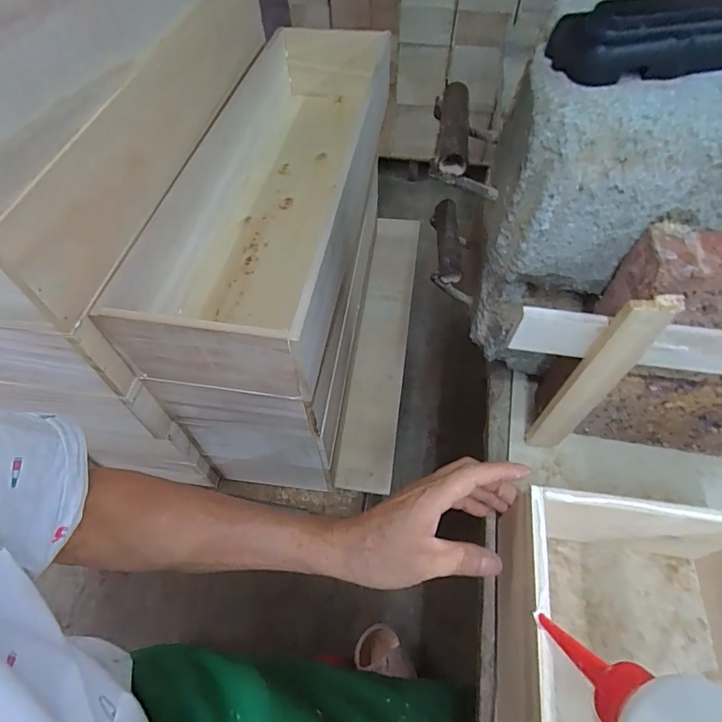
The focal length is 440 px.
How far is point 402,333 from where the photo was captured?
787mm

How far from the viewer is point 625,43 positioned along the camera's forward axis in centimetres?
23.8

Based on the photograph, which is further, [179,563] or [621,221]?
[179,563]

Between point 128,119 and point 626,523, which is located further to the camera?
point 128,119

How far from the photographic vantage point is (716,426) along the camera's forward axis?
0.369 metres

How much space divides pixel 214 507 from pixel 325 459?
0.644ft

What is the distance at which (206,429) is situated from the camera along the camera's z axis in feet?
1.624

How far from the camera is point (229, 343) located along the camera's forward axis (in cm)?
33.4

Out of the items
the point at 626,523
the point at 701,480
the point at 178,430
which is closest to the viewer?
the point at 626,523

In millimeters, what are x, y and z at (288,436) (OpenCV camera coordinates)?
(-79, 82, 480)

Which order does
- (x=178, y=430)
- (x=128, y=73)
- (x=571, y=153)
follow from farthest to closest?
(x=178, y=430), (x=128, y=73), (x=571, y=153)

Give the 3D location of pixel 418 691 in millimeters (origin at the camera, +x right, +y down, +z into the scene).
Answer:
(55, 318, 425)

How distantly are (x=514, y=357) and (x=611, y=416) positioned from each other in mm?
94

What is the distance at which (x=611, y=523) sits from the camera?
32.2 cm

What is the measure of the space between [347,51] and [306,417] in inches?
21.86

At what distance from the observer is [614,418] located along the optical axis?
387mm

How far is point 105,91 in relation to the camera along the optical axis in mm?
327

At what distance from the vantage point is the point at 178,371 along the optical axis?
1.271 ft

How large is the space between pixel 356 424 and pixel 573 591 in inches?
15.04

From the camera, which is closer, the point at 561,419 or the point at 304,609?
the point at 561,419

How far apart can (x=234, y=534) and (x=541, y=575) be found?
21.3 centimetres

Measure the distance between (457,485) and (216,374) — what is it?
217 millimetres

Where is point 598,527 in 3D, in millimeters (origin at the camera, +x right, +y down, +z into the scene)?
(178, 124, 330)
